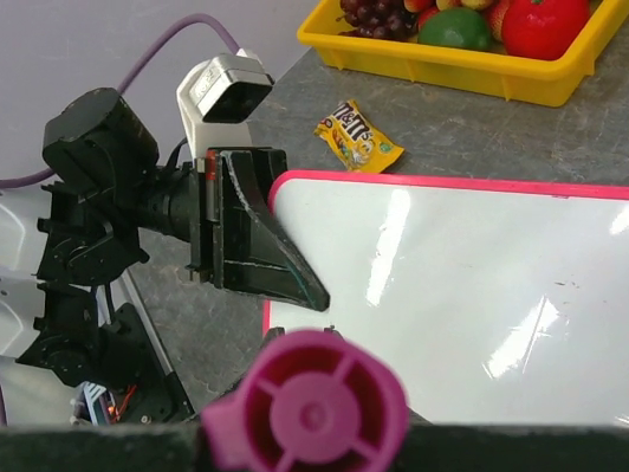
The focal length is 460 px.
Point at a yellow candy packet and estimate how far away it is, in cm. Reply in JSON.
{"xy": [365, 150], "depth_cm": 51.8}
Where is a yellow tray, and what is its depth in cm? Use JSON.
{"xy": [546, 83], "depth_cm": 41.6}
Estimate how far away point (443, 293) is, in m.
0.255
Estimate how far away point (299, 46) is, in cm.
71.7
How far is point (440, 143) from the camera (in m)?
0.495
